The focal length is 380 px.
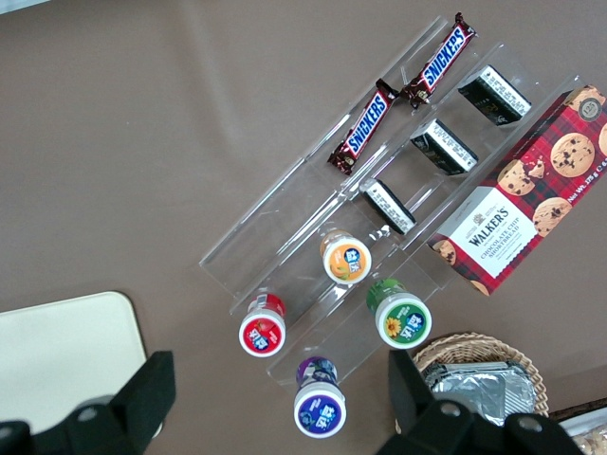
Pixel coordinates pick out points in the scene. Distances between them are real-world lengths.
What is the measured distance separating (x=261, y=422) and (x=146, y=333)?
23.3 cm

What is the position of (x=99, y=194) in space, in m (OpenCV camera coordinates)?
(-0.314, -0.045, 0.566)

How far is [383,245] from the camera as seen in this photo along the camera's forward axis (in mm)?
579

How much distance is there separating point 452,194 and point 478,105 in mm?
123

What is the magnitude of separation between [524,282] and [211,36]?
61.3cm

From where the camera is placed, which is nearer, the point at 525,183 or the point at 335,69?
the point at 525,183

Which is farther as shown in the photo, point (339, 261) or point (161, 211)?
point (161, 211)

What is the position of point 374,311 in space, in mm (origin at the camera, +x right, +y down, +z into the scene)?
(72, 97, 420)

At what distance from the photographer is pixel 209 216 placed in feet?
1.89

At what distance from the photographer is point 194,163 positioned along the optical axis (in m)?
0.57

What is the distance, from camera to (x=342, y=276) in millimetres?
408

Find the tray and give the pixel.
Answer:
(66,355)

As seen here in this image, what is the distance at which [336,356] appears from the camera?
0.61 metres

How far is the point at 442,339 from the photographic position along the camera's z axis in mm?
593

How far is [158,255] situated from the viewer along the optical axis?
0.58 metres

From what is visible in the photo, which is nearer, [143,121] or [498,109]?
[498,109]

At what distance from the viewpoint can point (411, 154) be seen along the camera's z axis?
578 mm

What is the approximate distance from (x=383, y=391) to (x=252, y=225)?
345 millimetres
